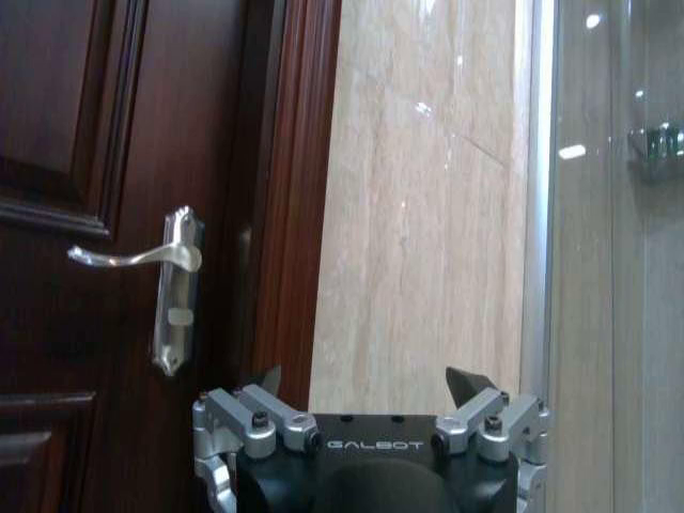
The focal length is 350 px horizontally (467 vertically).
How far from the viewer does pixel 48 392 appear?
369 mm

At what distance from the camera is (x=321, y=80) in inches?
16.38

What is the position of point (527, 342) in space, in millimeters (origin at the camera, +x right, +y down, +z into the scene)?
(361, 123, 698)

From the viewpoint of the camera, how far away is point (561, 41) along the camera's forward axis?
74.2 cm

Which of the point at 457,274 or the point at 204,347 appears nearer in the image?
the point at 204,347

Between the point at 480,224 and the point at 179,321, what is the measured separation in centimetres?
49.7

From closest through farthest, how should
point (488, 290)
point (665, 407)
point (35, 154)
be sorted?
point (35, 154)
point (488, 290)
point (665, 407)

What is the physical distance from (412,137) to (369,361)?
25.6 cm

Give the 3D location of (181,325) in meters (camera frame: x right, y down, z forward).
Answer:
(-0.203, 0.060, 0.427)

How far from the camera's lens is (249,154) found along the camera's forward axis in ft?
1.482

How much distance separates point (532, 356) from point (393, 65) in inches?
19.76

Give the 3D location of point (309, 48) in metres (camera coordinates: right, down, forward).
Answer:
(-0.044, -0.187, 0.412)

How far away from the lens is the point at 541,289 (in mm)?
701

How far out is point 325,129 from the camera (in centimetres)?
41.7

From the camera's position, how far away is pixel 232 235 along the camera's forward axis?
1.470 ft

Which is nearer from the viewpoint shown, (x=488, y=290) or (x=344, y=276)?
(x=344, y=276)

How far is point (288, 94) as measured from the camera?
40.1cm

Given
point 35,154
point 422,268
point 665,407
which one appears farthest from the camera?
point 665,407

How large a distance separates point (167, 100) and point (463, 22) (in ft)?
1.600

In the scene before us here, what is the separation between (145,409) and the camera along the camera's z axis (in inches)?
16.34

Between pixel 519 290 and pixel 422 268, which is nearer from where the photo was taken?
pixel 422 268

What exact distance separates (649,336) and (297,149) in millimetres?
1419

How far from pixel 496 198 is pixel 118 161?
0.604 meters
